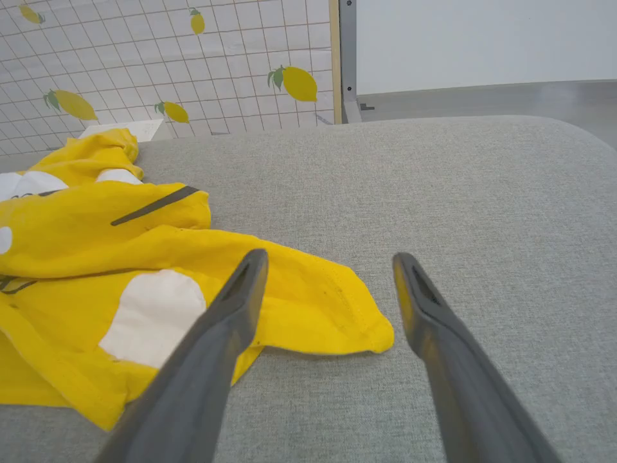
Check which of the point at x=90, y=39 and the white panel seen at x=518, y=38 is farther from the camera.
The white panel seen at x=518, y=38.
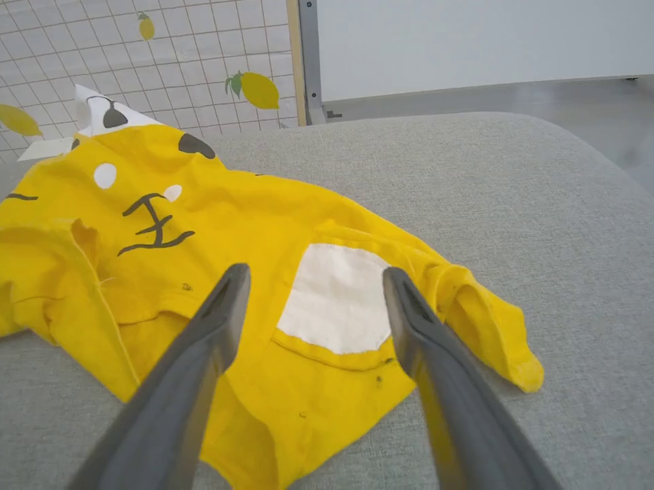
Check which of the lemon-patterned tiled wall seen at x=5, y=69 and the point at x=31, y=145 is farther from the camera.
The point at x=31, y=145.
